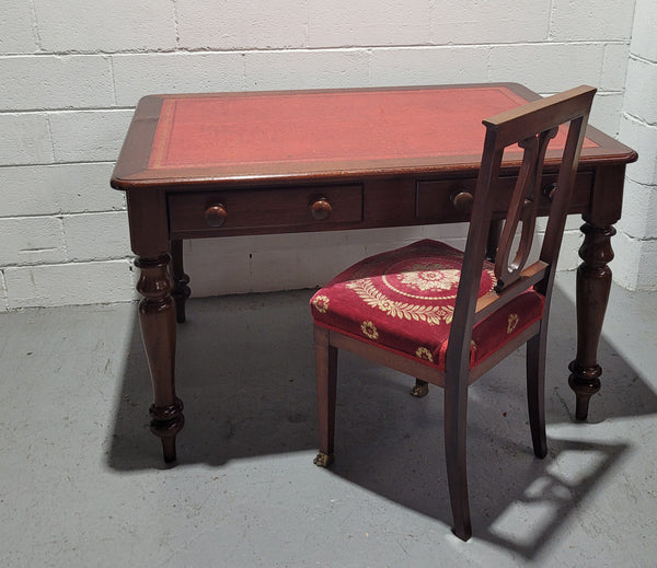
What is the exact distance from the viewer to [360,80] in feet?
9.17

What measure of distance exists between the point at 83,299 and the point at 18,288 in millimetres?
223

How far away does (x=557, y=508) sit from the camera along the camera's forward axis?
6.38 ft

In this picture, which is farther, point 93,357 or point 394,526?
point 93,357

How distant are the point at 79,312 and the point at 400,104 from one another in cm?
134

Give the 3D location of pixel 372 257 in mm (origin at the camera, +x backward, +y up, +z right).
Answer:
(-2125, 67, 114)

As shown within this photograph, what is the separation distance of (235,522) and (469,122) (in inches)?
47.1

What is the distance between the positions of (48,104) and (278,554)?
1.65 metres

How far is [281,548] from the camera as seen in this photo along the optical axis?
1821mm

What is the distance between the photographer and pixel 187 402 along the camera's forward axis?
7.78ft

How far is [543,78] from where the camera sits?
9.50 ft

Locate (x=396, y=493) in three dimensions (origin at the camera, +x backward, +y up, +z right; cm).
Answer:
(-200, -50, 16)

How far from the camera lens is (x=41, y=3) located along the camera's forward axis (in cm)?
254

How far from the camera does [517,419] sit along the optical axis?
228cm

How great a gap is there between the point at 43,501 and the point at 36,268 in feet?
3.66

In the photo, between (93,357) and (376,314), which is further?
(93,357)

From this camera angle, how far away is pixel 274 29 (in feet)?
8.80

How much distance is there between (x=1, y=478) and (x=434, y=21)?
192 cm

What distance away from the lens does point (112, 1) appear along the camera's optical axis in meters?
2.57

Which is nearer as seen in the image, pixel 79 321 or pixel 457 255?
pixel 457 255

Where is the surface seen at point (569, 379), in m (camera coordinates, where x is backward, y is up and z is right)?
(-2.26, -0.26, 0.66)
